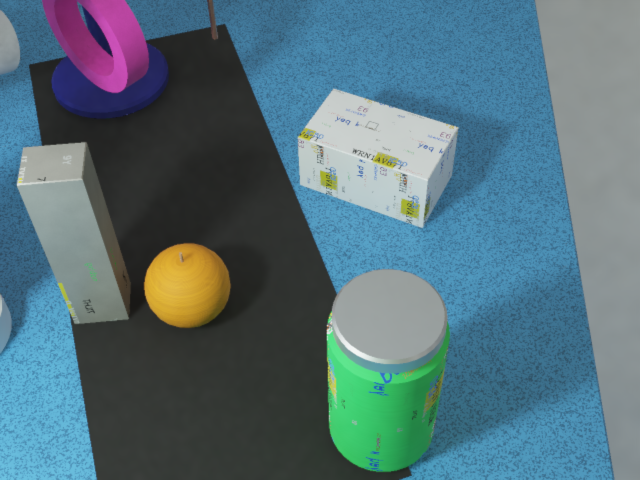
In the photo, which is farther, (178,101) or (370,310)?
(178,101)

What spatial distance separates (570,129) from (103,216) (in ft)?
4.95

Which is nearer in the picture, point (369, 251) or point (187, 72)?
point (369, 251)

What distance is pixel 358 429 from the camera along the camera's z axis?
1.986 feet

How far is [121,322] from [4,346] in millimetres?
97

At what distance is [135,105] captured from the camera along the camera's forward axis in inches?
35.69

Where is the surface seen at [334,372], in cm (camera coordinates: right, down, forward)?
(1.0, 8.8, 57.9)

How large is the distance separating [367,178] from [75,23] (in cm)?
29.6

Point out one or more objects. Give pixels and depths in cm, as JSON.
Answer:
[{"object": "box", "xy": [75, 230], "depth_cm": 65.2}]

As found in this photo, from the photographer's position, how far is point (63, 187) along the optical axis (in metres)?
0.62

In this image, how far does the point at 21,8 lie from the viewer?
1.04 metres

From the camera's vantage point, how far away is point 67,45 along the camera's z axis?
2.540 ft

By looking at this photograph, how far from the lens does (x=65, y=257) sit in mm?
675

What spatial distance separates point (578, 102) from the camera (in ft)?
6.66

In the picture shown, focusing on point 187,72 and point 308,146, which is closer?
point 308,146

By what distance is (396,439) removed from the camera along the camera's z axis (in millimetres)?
607

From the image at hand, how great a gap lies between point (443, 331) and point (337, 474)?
0.555 feet

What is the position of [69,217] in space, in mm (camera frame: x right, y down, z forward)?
(-185, -17, 641)
